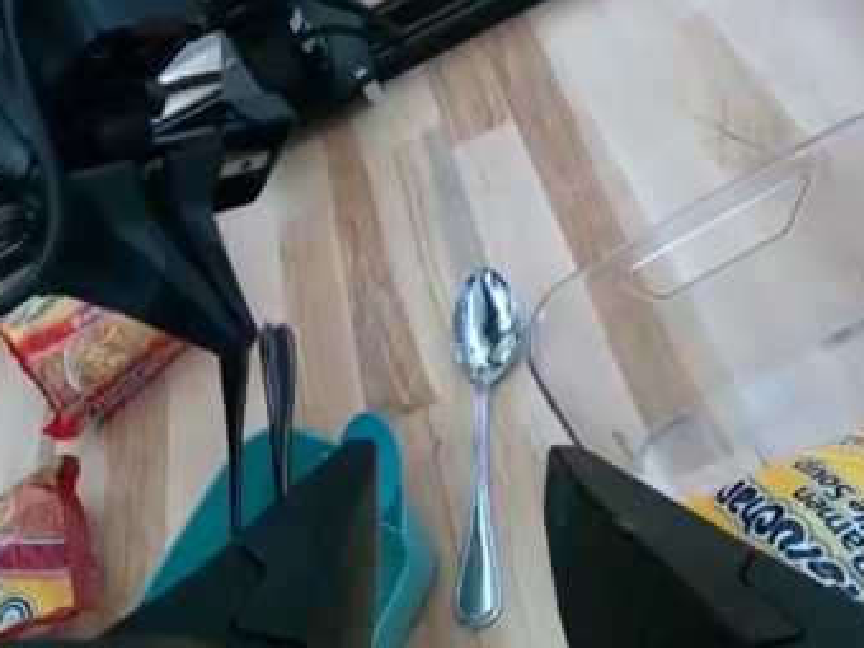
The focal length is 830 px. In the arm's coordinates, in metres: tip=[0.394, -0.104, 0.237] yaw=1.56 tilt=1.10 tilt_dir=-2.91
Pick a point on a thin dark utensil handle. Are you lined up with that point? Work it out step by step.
Thin dark utensil handle: at (275, 412)
Where the gripper would land, going straight down: below the image
Error right in the image ≈ -0.143 m
Error up in the image ≈ 0.150 m
Image right, in the arm's axes = (cos(yaw), sin(yaw)) = (cos(1.56), sin(1.56)) = (0.011, 1.000)
Image up, in the arm's axes = (-sin(yaw), cos(yaw)) = (-1.000, 0.011)
Move = error right · image right + error up · image up = -0.143 · (0.011, 1.000) + 0.150 · (-1.000, 0.011) = (-0.152, -0.141) m
Target = tip + move = (0.394, -0.104) + (-0.152, -0.141) = (0.242, -0.245) m
Length of the move = √((-0.152)² + (-0.141)²) = 0.207 m
Lined up (within 0.02 m)? 0.207 ≥ 0.02, so no
